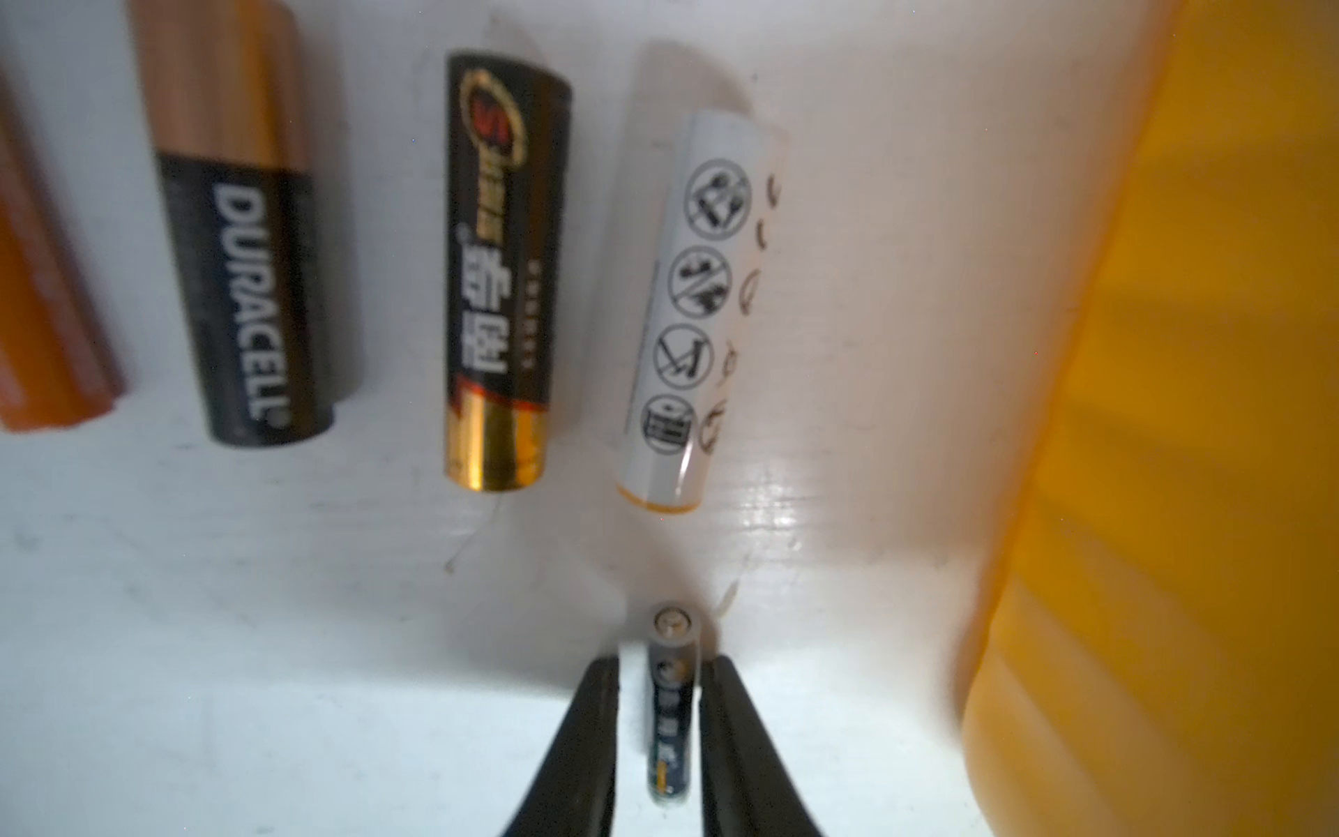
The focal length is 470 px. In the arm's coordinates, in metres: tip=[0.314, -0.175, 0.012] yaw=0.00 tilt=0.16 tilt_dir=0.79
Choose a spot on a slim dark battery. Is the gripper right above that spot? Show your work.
Slim dark battery: pixel (671, 725)
Going straight down, the gripper lands at: (664, 676)
Offset right in the picture ≈ 0.000 m
Offset up in the picture ≈ -0.002 m
Picture right, in the arm's axes = (cos(yaw), sin(yaw)) = (cos(0.00), sin(0.00)) = (1.000, 0.000)
Picture up, in the arm's axes = (-sin(yaw), cos(yaw)) = (0.000, 1.000)
Move = offset right × picture right + offset up × picture up = 0.000 × (1.000, 0.000) + (-0.002) × (0.000, 1.000) = (0.000, -0.002) m
New position = tip + move = (0.314, -0.175) + (0.000, -0.002) = (0.314, -0.177) m
Distance to move = √(0.000² + (-0.002)²) = 0.002 m
Lined up (within 0.02 m)? 0.002 < 0.02, so yes
